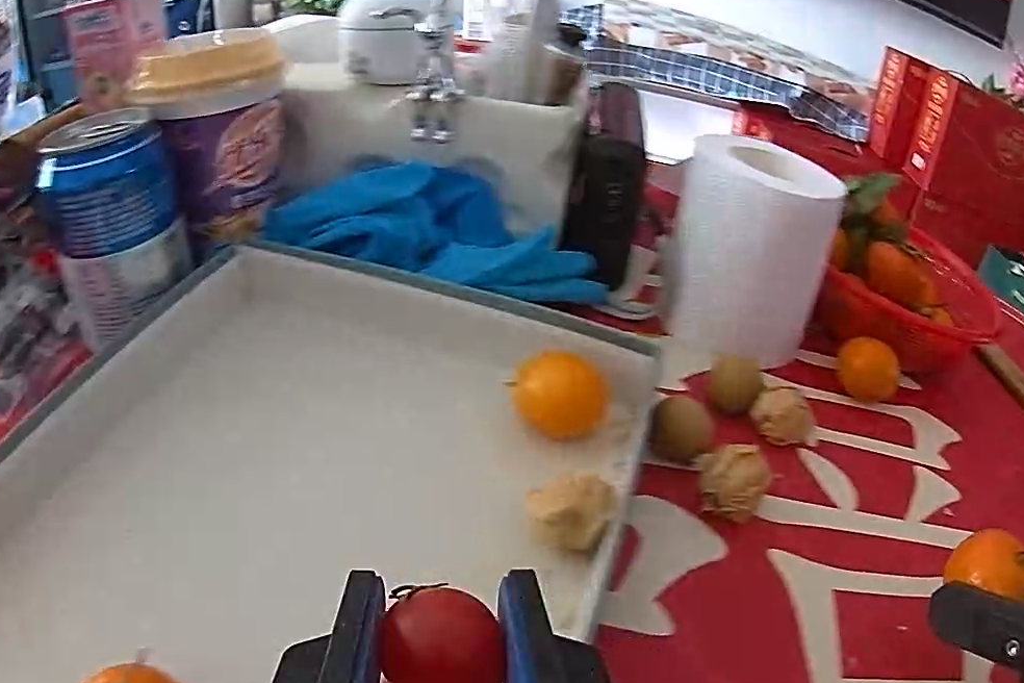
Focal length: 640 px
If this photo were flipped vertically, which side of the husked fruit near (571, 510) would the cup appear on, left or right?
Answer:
Left
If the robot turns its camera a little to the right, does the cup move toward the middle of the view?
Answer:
No
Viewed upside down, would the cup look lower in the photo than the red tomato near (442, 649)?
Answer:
Yes
